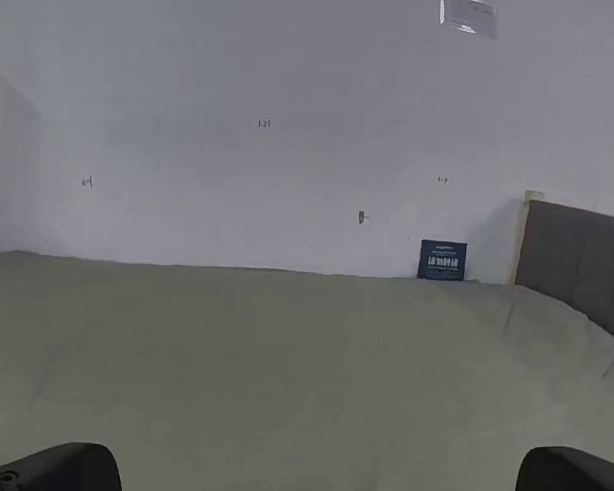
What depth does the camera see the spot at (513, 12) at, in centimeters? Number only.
100.7
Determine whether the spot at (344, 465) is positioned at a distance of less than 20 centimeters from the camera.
No
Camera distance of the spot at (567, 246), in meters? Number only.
0.844
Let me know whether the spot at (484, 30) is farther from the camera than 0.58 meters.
Yes
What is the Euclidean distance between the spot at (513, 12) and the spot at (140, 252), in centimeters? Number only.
163.0
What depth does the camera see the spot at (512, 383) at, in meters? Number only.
0.499
